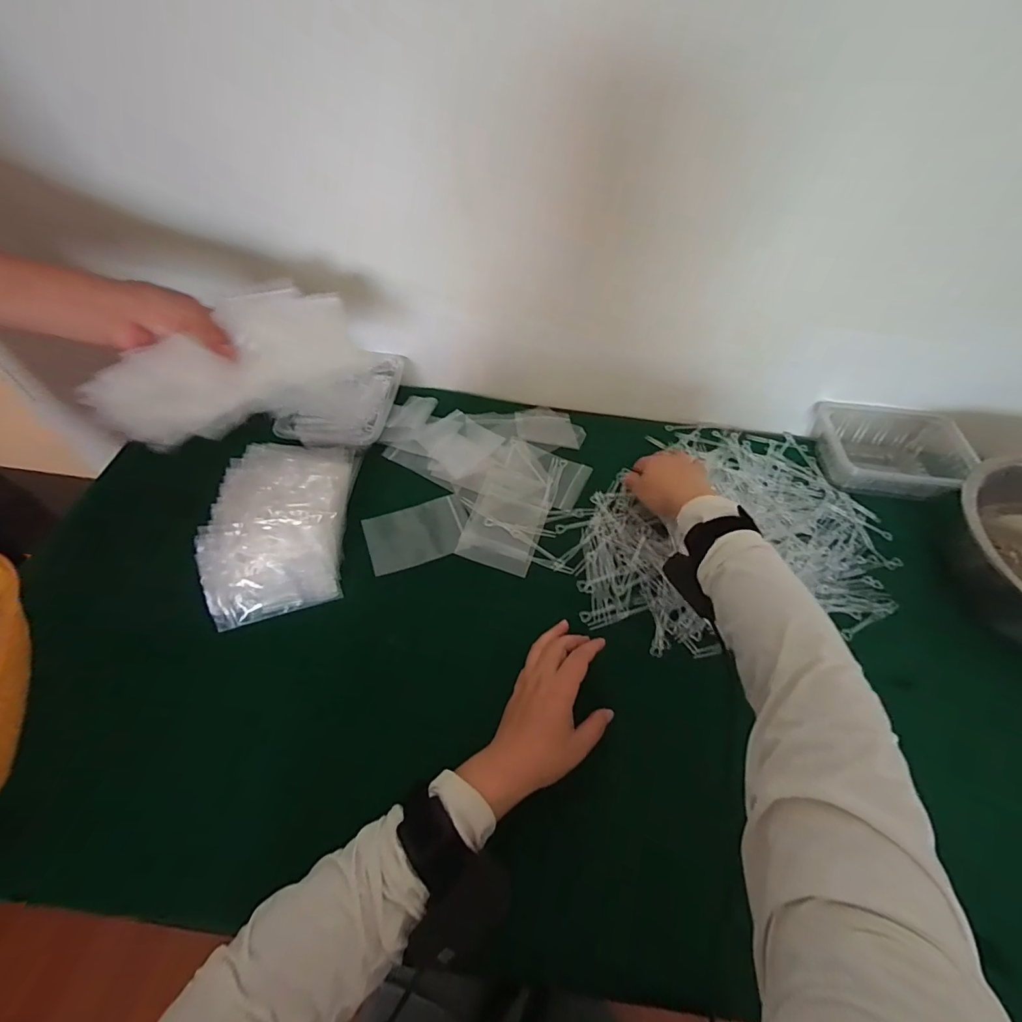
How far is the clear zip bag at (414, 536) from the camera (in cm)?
54.1
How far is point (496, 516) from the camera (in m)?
0.557
